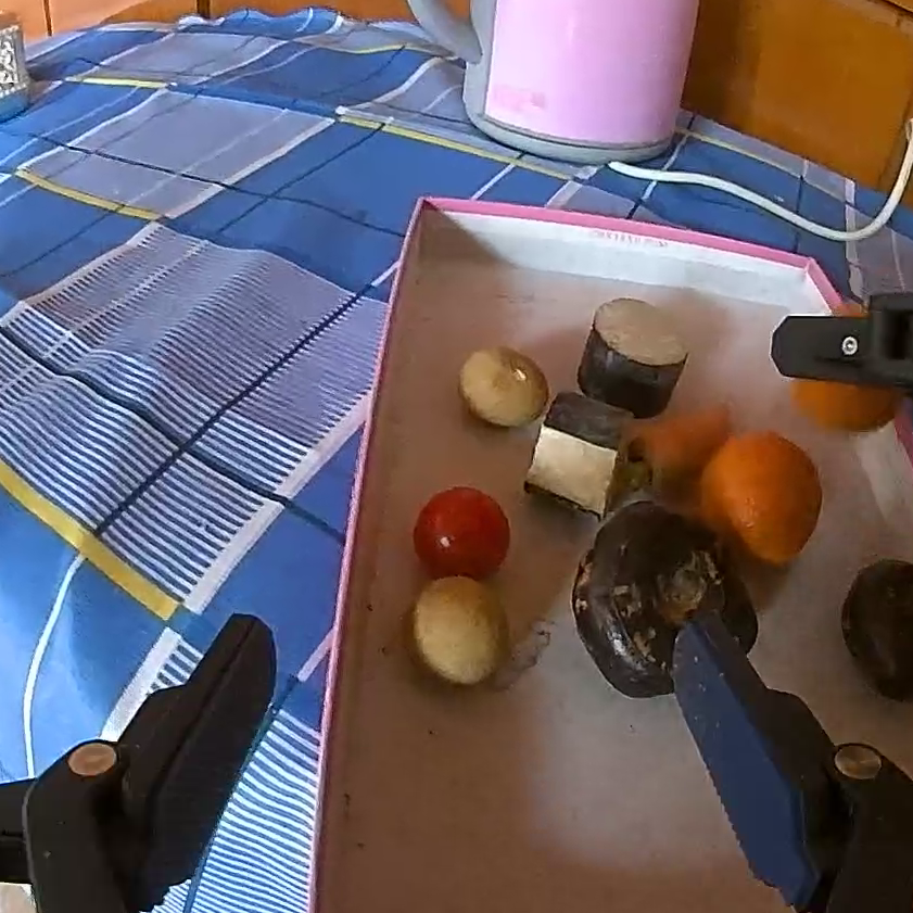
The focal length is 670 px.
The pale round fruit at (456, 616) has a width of 2.2 cm.
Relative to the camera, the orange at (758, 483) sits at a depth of 17.3 cm.
